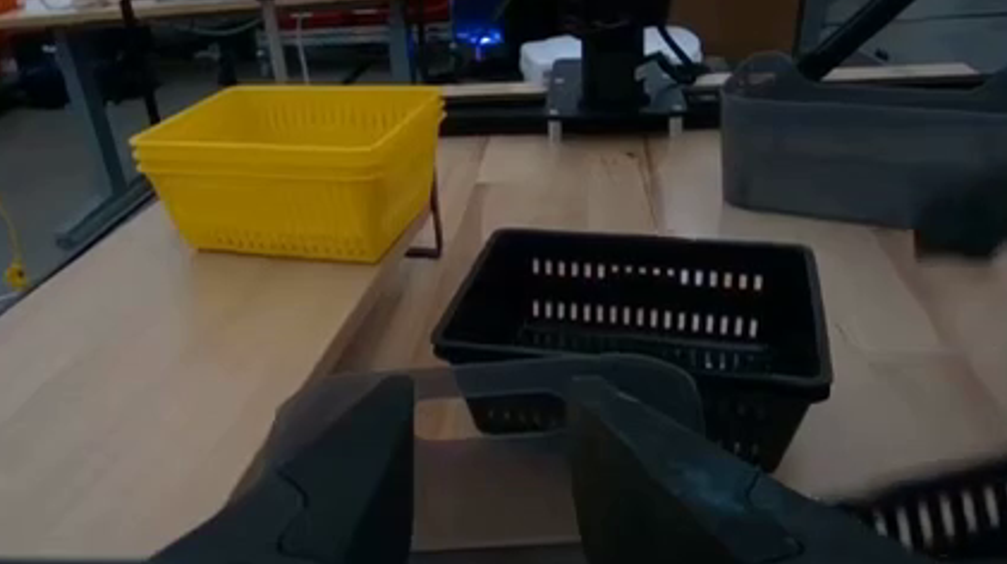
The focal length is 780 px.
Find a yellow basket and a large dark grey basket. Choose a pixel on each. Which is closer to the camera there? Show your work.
Yellow basket: pixel (288, 168), depth ≈ 40.9 cm
Large dark grey basket: pixel (840, 154), depth ≈ 50.5 cm
Comparison: 40.9 < 50.5
Closer: yellow basket
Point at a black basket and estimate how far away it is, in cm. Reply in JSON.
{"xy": [706, 304], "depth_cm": 39.5}
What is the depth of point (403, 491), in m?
0.087
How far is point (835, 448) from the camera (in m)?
0.339
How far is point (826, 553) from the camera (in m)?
0.061
